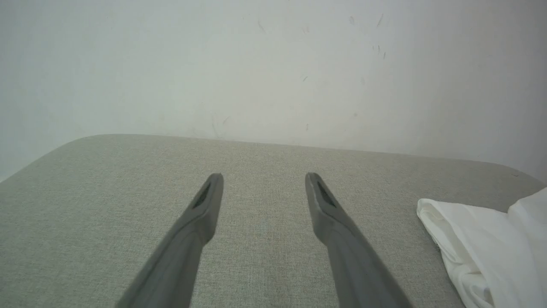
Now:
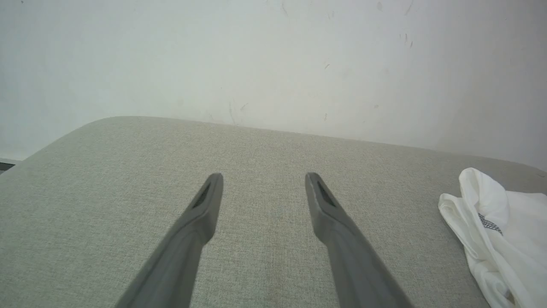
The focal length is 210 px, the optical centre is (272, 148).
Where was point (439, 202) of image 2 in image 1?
[417, 208]
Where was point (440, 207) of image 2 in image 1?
[418, 213]
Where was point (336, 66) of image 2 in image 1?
[315, 77]
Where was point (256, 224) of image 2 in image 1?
[233, 243]
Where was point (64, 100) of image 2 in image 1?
[42, 120]
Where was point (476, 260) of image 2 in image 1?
[454, 264]
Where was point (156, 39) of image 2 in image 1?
[134, 56]
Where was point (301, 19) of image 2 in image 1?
[277, 33]
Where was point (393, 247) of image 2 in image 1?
hidden
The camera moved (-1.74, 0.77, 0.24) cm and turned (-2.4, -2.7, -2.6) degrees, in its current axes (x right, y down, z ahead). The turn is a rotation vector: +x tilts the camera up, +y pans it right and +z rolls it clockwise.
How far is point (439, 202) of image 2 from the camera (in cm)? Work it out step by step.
Match in image 1: (417, 208)
Lens distortion: too large to triangulate
Depth ≈ 26.1 cm
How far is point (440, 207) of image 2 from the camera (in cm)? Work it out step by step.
Match in image 1: (418, 213)
Lens distortion: too large to triangulate
Depth ≈ 25.4 cm
